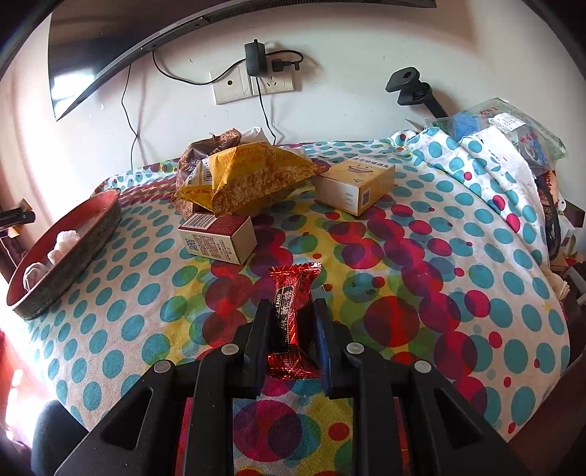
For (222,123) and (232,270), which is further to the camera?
(222,123)

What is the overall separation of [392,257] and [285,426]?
0.132m

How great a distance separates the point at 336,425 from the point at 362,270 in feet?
0.336

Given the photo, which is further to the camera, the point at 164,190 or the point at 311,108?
the point at 311,108

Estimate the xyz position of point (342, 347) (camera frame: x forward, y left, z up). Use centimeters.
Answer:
(7.7, -1.9, -3.7)

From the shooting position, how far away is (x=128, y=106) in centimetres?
38.5

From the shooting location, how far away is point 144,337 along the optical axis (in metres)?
0.128

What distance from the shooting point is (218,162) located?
0.593ft

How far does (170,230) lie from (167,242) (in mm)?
23

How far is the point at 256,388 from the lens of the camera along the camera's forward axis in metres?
0.062

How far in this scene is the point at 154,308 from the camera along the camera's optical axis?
148 millimetres

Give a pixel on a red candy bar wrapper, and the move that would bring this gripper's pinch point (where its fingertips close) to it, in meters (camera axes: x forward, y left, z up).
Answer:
(293,289), offset (-0.016, 0.001, 0.016)

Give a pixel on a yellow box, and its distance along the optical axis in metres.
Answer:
[355, 183], 0.188 metres

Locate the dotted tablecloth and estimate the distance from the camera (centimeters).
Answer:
(420, 275), 14.0 centimeters

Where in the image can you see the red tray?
(73, 248)

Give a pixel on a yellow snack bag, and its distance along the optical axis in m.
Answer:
(248, 176), 0.167 m

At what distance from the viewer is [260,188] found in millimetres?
180

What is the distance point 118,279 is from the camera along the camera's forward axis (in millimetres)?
180

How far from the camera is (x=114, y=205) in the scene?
259 millimetres

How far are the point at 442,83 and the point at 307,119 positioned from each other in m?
0.323

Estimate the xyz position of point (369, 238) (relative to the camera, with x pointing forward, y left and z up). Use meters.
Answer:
(0.175, -0.063, 0.008)

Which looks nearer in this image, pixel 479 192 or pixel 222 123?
pixel 479 192

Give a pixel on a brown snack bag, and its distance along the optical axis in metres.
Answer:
[209, 146], 0.247 metres
